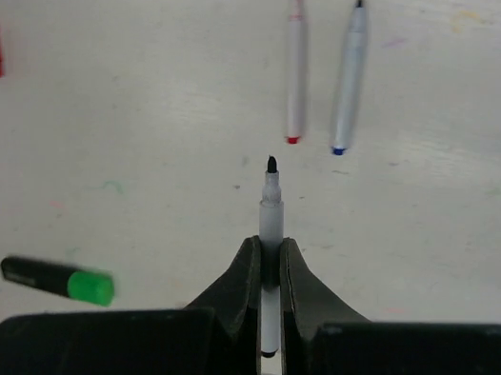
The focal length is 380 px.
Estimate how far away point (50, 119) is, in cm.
26.9
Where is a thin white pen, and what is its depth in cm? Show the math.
Position in the image: (356, 41)
Edges: (338, 154), (363, 0)
Apparent size = sqrt((363 - 338)^2 + (154 - 0)^2) = 156 px
Actual size: about 8.8 cm
Depth = focal length * actual size / apparent size = 380 * 8.8 / 156 = 21.4 cm
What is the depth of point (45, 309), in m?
0.348
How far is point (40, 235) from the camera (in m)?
0.316
